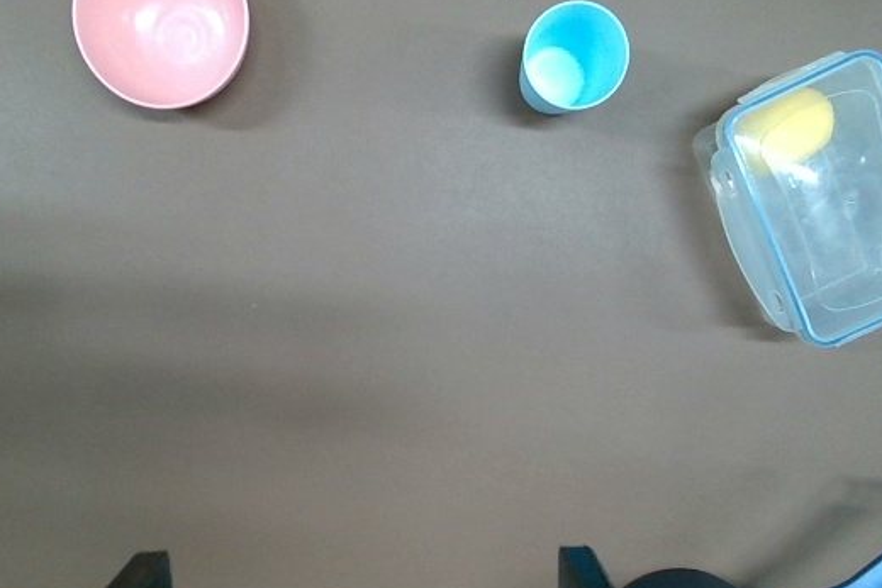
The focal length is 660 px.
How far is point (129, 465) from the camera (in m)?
0.594
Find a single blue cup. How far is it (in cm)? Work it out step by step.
Pixel: (574, 56)
Opposite edges: (574, 0), (574, 112)
Apparent size = 112 − 0 = 112 px
True size ≈ 8.8 cm
Depth = focal length × true size / apparent size = 660 × 8.8 / 112 = 51.9 cm
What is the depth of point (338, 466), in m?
0.594
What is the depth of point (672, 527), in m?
0.602
